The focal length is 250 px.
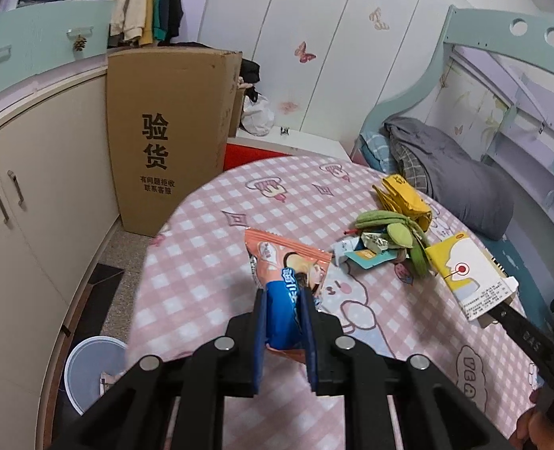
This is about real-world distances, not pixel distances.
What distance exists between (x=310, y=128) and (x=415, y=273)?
1.354 meters

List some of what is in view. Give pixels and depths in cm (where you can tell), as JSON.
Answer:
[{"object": "yellow carton", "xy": [468, 275], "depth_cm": 16.0}, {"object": "grey duvet", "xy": [451, 174], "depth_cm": 90.9}, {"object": "crumpled yellow bag", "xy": [403, 197], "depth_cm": 29.9}, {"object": "white bin", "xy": [89, 370]}, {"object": "tall cardboard box", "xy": [167, 139], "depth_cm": 75.1}, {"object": "snack wrapper", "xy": [286, 282], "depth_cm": 12.4}]

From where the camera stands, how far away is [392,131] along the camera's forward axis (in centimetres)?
122.1

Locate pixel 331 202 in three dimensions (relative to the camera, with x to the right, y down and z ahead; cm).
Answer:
(7.0, -2.9, 31.0)

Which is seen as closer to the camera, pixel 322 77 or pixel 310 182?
pixel 310 182

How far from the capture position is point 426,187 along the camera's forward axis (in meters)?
0.925

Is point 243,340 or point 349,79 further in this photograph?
point 349,79

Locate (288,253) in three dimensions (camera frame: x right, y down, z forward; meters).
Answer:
(0.007, 0.017, 0.140)

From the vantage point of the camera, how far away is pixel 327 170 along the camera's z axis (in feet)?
1.248

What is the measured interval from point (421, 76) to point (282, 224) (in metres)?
1.558

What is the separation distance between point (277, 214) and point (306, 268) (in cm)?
13.5

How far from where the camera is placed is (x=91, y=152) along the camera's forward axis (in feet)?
2.155

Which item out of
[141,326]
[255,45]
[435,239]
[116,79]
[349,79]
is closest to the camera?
[141,326]

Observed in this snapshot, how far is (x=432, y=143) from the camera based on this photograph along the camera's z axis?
1076 millimetres

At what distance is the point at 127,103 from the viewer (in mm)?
643

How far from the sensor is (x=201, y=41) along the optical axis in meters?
1.034

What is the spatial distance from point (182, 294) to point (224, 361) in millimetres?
112

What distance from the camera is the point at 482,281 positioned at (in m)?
0.149
